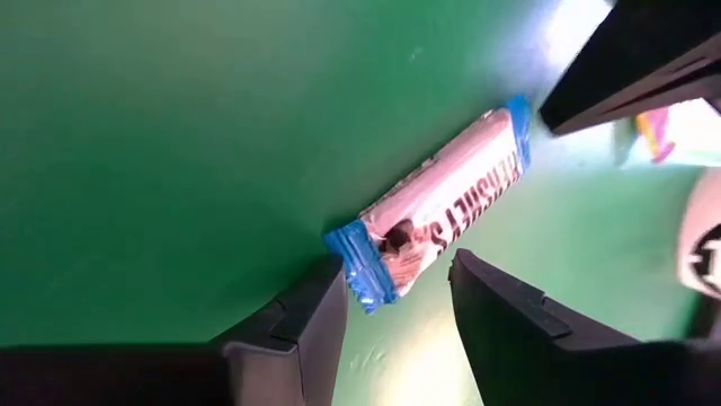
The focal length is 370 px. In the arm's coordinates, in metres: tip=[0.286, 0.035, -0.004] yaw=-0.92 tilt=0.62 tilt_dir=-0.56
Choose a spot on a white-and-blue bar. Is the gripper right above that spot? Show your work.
White-and-blue bar: at (439, 210)
Spot straight below the gripper: (402, 265)
Error right in the image ≈ 0.011 m
Error up in the image ≈ 0.017 m
Image right, in the arm's axes = (cos(yaw), sin(yaw)) = (cos(-0.92), sin(-0.92)) = (0.606, -0.796)
Image up, in the arm's axes = (-sin(yaw), cos(yaw)) = (0.796, 0.606)
Move = error right × image right + error up × image up = 0.011 × (0.606, -0.796) + 0.017 × (0.796, 0.606) = (0.020, 0.002) m
New position = tip + move = (0.286, 0.035) + (0.020, 0.002) = (0.306, 0.037) m
Length of the move = √(0.020² + 0.002²) = 0.02010 m
Lined up (within 0.02 m)? 0.02010 ≥ 0.02, so no
